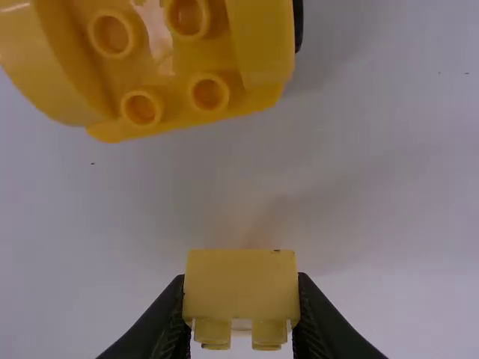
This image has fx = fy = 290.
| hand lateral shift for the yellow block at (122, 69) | Left 2.6 cm. |
